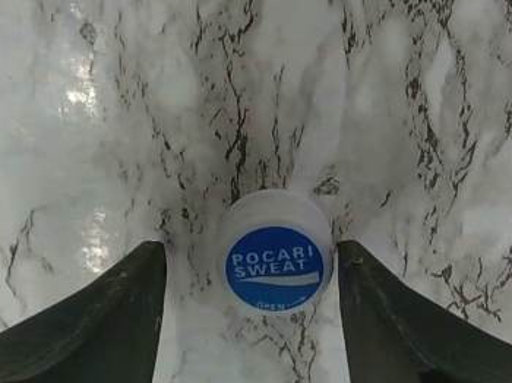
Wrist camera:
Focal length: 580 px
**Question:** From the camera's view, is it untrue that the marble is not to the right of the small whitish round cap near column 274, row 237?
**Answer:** no

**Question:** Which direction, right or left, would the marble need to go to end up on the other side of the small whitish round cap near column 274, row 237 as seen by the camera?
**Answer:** right

